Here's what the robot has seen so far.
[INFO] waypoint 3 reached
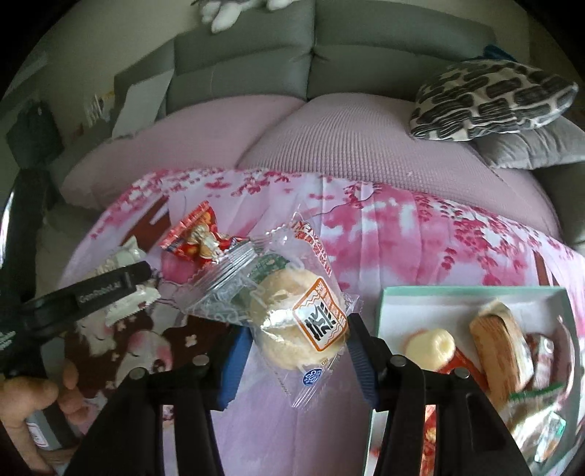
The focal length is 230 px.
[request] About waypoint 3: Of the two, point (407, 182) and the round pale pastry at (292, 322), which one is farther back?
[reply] point (407, 182)
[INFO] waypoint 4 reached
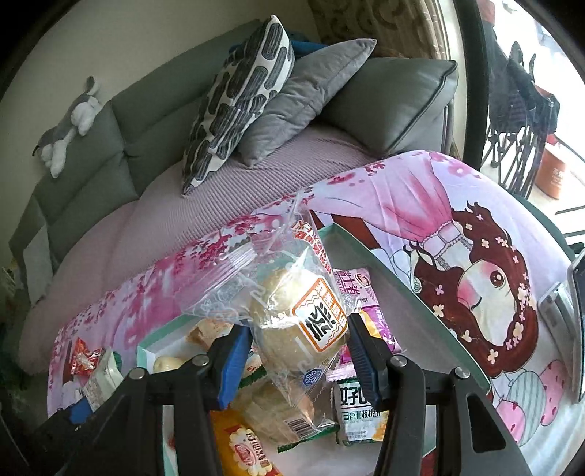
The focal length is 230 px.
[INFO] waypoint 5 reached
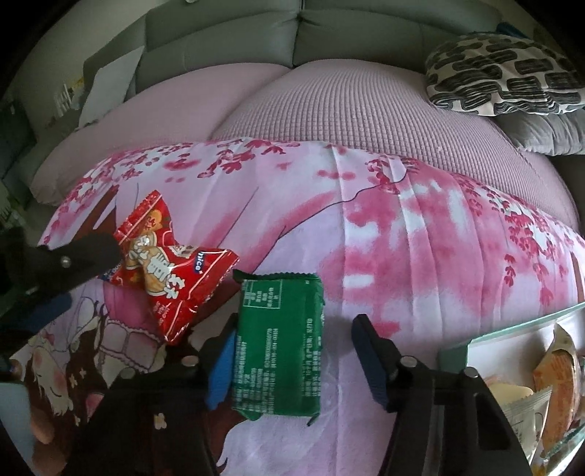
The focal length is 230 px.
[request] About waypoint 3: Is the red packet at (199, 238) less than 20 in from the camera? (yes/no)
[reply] yes
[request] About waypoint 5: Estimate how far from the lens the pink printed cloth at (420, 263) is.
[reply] 5.4 in
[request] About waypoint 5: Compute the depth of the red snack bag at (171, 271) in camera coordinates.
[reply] 4.4 in
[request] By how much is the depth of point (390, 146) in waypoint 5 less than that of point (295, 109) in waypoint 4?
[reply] 7.0 in
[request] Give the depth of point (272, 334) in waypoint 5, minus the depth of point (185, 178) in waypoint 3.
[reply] -10.1 in
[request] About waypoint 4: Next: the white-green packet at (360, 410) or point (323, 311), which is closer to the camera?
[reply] point (323, 311)
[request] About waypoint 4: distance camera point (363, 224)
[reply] 10.8 in
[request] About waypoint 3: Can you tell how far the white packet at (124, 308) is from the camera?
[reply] 6.3 in
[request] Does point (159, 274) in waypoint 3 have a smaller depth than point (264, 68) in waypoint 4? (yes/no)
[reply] yes
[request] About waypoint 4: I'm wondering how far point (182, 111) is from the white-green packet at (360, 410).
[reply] 39.7 in
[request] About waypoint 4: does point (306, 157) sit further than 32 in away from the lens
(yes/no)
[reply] no
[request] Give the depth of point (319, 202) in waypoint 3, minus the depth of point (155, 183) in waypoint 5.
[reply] 3.2 in
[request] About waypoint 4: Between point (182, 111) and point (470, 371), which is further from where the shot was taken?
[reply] point (182, 111)
